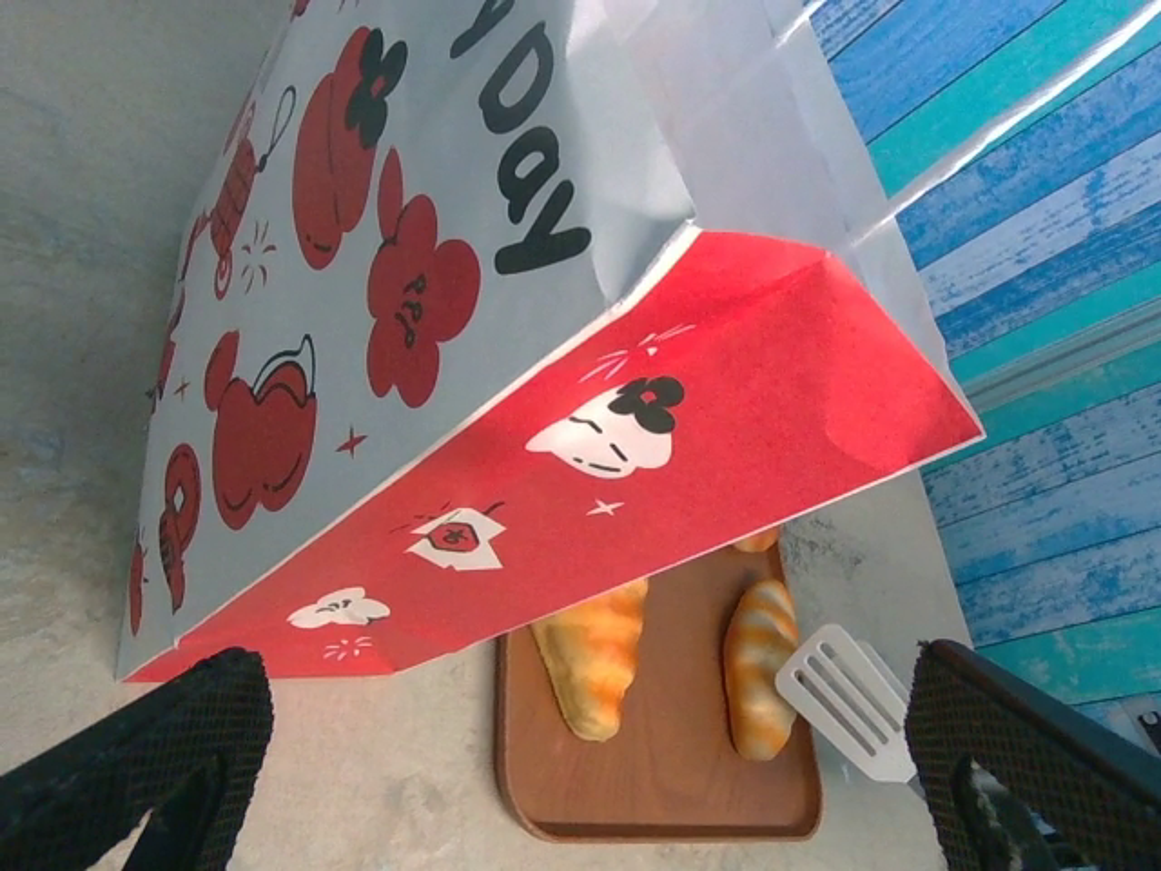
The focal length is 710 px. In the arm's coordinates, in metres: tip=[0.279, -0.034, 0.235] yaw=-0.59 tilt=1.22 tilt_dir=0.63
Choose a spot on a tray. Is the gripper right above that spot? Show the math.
Tray: pixel (672, 763)
Spot straight below the gripper: (138, 827)
Offset right in the image ≈ 0.269 m
Offset up in the image ≈ 0.051 m
Image right, in the arm's axes = (cos(yaw), sin(yaw)) = (cos(-0.59), sin(-0.59)) = (0.831, -0.556)
Image up, in the arm's axes = (-sin(yaw), cos(yaw)) = (0.556, 0.831)
Move = offset right × image right + offset up × image up = 0.269 × (0.831, -0.556) + 0.051 × (0.556, 0.831) = (0.252, -0.107) m
Goal = tip + move = (0.279, -0.034) + (0.252, -0.107) = (0.531, -0.141) m
Length of the move = √(0.252² + (-0.107)²) = 0.274 m
Lined up (within 0.02 m)? 0.274 ≥ 0.02, so no
